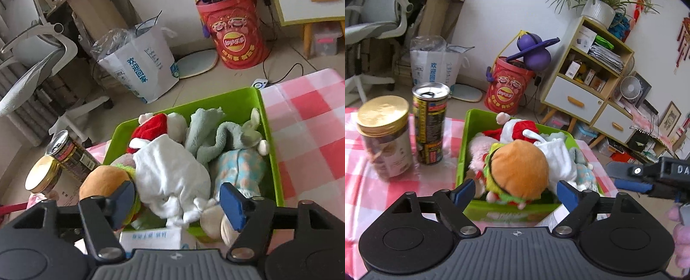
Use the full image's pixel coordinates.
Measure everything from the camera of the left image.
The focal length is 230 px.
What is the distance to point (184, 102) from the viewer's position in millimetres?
1041

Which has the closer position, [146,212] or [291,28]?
[146,212]

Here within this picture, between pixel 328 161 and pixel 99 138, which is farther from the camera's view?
pixel 99 138

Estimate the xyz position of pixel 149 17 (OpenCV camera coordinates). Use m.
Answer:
(-0.144, -0.732, 1.205)

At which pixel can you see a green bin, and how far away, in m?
[256, 100], 0.299 m

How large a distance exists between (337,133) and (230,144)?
169 mm

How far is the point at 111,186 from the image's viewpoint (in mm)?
224

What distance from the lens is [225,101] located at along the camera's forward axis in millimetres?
328

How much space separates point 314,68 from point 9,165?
2067 millimetres

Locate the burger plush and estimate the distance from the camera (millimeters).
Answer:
(101,181), 228 millimeters

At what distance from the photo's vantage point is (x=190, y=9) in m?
1.077

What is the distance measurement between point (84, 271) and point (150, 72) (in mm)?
1091

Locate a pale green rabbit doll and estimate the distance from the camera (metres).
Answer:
[235, 141], 0.238 metres

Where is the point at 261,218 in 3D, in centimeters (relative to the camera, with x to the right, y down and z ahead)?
(3.3, 2.9, 7.6)

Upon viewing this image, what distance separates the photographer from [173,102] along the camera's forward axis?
1.080 meters

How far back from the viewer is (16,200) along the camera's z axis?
1.231 metres

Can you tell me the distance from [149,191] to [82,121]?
4.232 feet

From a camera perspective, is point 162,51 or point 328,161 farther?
point 162,51

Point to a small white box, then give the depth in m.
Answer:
(152, 238), 0.176 m

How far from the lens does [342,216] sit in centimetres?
18.9

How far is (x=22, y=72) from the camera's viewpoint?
1.295 meters

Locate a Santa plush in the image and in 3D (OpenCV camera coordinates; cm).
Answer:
[152, 126], at (-2.6, -1.7, 29.5)
